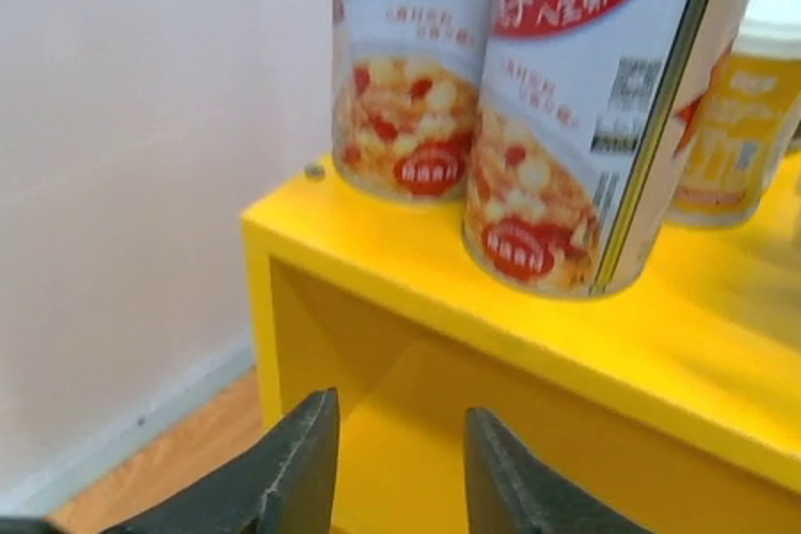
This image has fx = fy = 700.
(1) Seen from the wrist camera, if the arm fetches the white plastic lid at (x=796, y=18) and brings it back to the gripper's starting point, is the trip back a move to the left? Return JSON.
Solution: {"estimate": "yes"}
(2) If you swept your gaze across the photo from one side edge to the other, which edge, right or left, should you start from to reach the white plastic lid at (x=796, y=18) as early as possible? Return JSON.
Solution: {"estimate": "right"}
